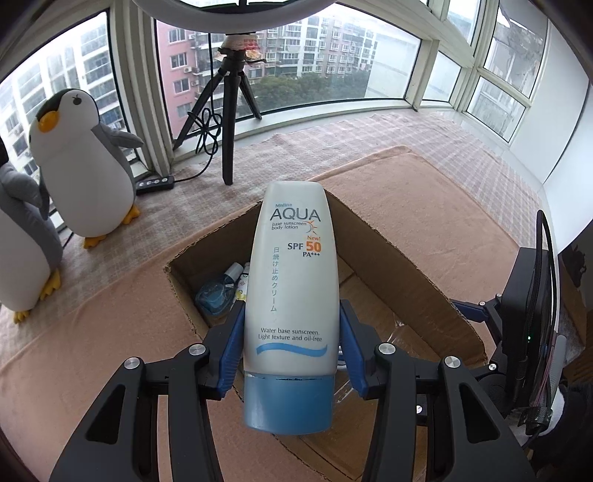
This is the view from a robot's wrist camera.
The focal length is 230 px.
camera proximity the cardboard box @ (390, 293) vs the white tube @ (293, 300) ... white tube
camera range to the small blue bottle @ (215, 297) (inches) ... 8
